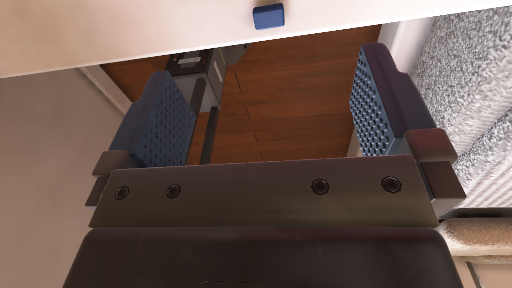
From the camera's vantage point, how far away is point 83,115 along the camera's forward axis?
1.175m

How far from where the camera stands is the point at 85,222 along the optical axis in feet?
3.767

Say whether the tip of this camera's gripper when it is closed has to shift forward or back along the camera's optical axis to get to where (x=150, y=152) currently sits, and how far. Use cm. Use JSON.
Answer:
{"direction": "back", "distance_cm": 2.6}

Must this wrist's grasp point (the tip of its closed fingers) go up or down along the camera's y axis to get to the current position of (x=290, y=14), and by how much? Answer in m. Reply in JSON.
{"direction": "up", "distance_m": 0.114}

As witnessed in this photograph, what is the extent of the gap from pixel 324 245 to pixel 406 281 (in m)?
0.017

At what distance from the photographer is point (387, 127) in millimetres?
80

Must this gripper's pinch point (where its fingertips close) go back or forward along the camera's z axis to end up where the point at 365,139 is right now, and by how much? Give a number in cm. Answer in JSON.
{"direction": "back", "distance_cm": 2.0}

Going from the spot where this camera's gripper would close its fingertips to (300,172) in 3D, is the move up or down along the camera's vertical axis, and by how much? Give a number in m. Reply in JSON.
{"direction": "down", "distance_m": 0.040}

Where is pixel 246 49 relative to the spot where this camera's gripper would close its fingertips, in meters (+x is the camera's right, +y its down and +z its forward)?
(-0.050, -0.427, 0.990)

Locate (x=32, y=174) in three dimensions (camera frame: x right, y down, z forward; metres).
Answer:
(-0.906, 0.124, 0.933)

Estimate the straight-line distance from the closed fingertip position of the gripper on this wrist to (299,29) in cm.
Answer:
18.5

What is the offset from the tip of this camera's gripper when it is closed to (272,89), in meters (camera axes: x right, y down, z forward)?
(0.095, -0.296, 1.255)

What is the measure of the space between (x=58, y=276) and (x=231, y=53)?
1.274 meters

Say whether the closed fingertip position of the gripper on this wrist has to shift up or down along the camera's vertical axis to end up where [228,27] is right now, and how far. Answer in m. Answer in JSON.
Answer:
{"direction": "up", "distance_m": 0.108}

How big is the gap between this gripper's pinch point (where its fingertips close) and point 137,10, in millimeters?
230

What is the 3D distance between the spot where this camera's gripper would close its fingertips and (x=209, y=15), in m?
0.188

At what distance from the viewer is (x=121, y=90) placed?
4.742 feet

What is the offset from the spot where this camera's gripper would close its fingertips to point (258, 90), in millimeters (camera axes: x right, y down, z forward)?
(11, -292, 1267)

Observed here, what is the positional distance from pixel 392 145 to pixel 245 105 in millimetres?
1456

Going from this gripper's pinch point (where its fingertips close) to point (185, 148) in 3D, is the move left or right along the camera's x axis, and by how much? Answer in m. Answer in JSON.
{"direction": "left", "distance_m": 0.045}
